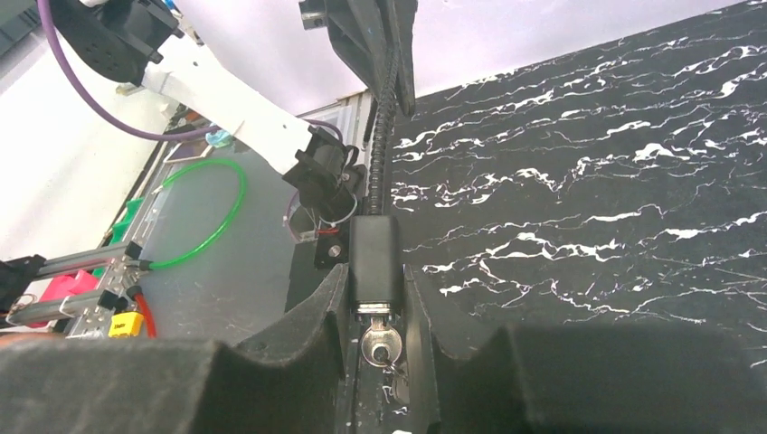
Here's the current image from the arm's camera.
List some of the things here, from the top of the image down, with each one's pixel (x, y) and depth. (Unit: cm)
- smartphone: [200, 148], 94.6 cm
- pink plastic object: [61, 287], 79.9 cm
- yellow connector: [126, 324], 63.6 cm

